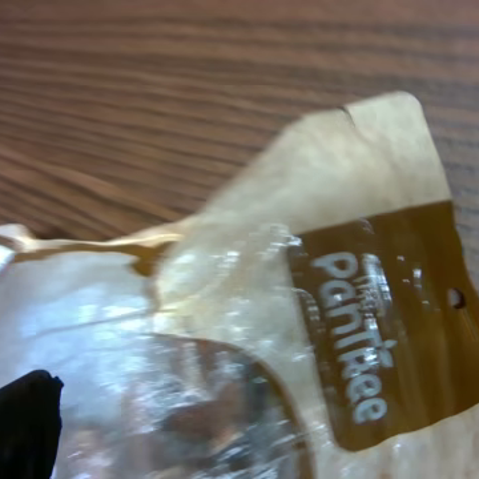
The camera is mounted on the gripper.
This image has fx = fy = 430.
For the fingertips to be even with the packet seen at column 262, row 337, the arm must advance 5.2 cm.
Compared with the fingertips, the packet seen at column 262, row 337 sits off to the side by 0.9 cm to the left.
